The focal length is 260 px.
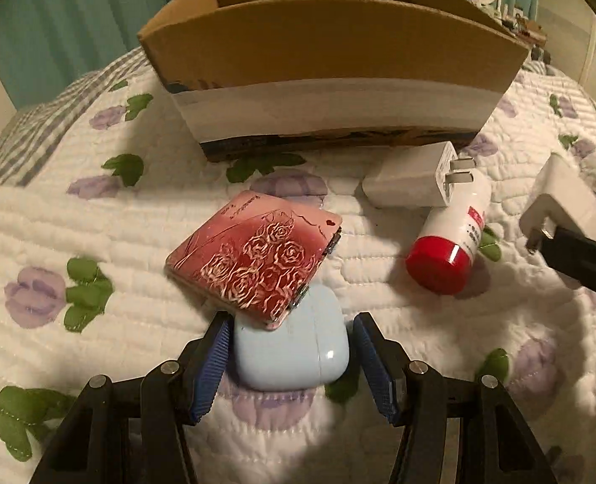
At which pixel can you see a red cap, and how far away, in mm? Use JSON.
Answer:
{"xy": [446, 244], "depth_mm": 112}

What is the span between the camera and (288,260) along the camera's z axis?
11.0 cm

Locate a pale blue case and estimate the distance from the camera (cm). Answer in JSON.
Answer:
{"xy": [287, 348], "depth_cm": 9.3}

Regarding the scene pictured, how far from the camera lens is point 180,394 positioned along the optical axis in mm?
63

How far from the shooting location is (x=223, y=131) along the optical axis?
143 millimetres

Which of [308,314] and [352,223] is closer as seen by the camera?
[308,314]

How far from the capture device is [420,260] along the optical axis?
0.391 ft

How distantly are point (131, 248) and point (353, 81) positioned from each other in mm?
147

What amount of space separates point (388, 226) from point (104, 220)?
0.17m

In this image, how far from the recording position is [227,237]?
0.12m

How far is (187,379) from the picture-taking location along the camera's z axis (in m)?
0.07

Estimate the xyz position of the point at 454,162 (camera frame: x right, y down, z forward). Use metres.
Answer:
(0.087, -0.045, 0.121)

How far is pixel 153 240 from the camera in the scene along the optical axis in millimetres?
125

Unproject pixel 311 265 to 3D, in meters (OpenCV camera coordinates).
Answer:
(0.006, 0.010, 0.109)

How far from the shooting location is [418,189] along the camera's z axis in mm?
125

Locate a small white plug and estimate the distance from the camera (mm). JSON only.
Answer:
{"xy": [415, 180], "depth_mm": 125}

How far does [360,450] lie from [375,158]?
0.561 ft

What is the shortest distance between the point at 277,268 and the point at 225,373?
2.01 inches

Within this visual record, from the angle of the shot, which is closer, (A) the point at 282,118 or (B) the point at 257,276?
(B) the point at 257,276

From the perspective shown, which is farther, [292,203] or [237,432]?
[292,203]
